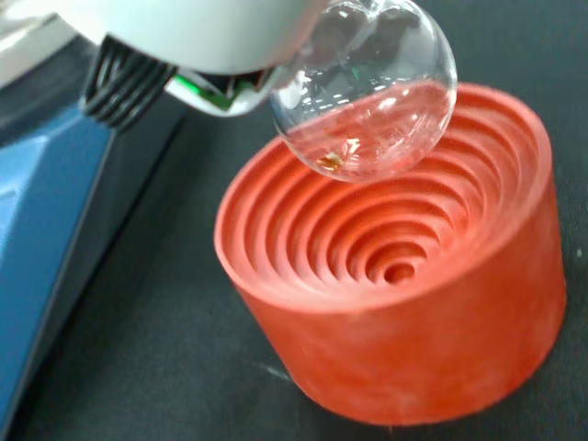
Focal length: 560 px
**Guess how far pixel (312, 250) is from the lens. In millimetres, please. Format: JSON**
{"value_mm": 174}

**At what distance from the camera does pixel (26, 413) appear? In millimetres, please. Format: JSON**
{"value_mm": 210}

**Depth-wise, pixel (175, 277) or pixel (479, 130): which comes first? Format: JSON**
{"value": "pixel (479, 130)"}

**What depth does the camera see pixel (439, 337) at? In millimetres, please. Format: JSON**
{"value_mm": 130}

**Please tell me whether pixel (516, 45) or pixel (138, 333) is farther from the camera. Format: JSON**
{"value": "pixel (516, 45)"}

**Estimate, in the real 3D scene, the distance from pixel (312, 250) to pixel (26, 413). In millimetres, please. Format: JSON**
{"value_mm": 128}

